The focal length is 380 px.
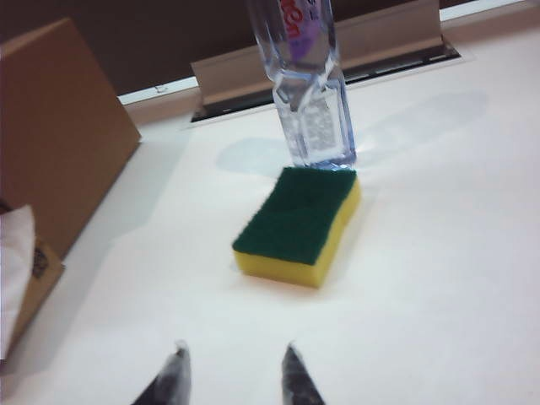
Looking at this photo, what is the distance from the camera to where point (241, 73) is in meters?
0.602

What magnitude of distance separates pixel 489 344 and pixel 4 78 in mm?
435

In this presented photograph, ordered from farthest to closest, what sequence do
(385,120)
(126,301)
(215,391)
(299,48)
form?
(385,120)
(126,301)
(299,48)
(215,391)

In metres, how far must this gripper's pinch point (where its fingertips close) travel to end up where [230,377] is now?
0.161

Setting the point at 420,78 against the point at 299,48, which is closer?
the point at 299,48

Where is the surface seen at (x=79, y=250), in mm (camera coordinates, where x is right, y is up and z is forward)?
(-198, -50, 391)

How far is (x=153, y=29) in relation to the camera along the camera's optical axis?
59.9 cm

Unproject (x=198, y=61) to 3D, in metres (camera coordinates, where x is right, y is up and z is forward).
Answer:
(-0.119, 0.219, 0.601)

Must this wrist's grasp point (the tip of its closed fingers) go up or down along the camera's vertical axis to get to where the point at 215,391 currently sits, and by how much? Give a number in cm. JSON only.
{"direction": "down", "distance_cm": 7.9}

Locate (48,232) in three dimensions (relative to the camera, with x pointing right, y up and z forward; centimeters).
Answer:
(-21.7, -3.0, 36.9)

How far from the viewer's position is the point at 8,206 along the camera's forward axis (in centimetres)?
33.4

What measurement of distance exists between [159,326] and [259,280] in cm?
8.1

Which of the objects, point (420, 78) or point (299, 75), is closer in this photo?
point (299, 75)

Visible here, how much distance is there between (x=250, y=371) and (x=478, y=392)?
127 mm

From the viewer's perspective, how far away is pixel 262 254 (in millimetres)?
277

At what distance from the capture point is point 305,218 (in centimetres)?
29.4

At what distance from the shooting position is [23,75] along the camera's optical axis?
0.372 m

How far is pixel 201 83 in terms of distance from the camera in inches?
24.30

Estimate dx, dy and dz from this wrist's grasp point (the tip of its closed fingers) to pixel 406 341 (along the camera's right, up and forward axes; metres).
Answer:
(0.086, -0.045, 0.131)

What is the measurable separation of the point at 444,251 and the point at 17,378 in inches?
12.77

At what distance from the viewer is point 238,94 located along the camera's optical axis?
60.6cm

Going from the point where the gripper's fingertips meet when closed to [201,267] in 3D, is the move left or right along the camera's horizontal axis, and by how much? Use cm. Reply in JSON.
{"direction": "left", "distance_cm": 5.3}

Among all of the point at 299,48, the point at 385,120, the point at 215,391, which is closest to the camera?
the point at 215,391

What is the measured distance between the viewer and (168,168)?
0.475m

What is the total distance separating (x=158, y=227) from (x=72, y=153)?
0.435ft

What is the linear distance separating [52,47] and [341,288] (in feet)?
1.291
